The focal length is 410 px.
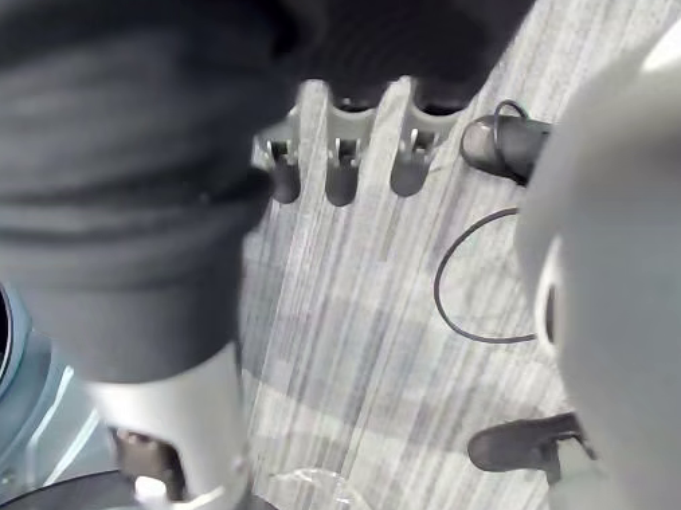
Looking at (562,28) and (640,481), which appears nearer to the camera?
(640,481)

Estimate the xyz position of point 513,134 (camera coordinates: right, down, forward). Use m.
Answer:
(0.219, -0.152, 0.524)

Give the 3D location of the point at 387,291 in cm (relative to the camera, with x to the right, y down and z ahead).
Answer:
(7.3, 5.8, 63.0)

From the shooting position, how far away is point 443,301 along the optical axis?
0.60m

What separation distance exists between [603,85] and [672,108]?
0.98 inches

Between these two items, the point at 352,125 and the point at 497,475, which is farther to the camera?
the point at 497,475

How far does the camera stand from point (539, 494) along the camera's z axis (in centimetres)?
60.9

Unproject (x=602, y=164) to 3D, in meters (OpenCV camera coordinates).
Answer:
(0.065, -0.022, 0.103)

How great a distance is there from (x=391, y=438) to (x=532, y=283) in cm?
62.2

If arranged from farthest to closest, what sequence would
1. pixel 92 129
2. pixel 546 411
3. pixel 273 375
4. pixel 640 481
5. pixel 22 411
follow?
pixel 273 375 → pixel 546 411 → pixel 22 411 → pixel 640 481 → pixel 92 129

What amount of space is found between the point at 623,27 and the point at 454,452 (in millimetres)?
616

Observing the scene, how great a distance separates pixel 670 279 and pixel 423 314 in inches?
21.23

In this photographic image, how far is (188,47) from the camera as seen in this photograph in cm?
4.5

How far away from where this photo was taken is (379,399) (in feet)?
2.19

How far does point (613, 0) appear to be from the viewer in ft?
1.57

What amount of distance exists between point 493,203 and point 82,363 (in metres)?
0.56

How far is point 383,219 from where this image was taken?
61.2 cm

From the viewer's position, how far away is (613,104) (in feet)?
0.34

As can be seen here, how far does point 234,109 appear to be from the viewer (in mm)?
53

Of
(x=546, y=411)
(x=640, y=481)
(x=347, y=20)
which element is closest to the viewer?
(x=347, y=20)

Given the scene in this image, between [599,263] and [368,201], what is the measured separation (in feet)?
1.70

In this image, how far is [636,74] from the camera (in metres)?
0.10

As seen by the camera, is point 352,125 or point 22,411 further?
point 22,411
